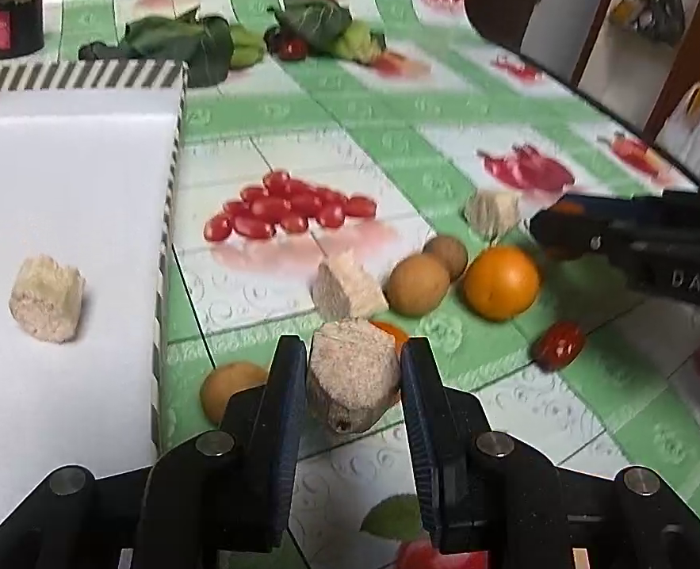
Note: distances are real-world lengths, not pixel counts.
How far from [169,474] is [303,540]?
82mm

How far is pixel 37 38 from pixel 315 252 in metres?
0.359

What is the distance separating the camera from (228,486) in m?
0.076

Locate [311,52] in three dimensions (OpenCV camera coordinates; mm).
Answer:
(-38, -223, 434)

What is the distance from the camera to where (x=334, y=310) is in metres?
0.196

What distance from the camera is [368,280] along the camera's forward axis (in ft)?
0.633

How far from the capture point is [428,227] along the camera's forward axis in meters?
0.265

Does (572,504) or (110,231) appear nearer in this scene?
(572,504)

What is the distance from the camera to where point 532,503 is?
2.63 inches

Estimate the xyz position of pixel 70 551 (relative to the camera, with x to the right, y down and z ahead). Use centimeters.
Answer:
(-4.0, 3.9, 5.4)

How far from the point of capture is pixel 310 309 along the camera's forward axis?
207 mm

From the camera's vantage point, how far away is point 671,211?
0.220 meters

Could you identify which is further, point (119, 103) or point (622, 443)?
point (119, 103)

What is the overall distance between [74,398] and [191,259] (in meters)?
0.085

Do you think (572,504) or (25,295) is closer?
(572,504)

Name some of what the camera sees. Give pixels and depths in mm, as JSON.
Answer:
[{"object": "white tray", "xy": [40, 164], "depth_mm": 232}, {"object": "beige cut chunk", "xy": [353, 386], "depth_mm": 116}, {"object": "red date", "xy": [559, 342], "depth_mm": 202}]

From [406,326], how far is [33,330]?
6.05 inches

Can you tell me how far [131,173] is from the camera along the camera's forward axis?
0.242 m
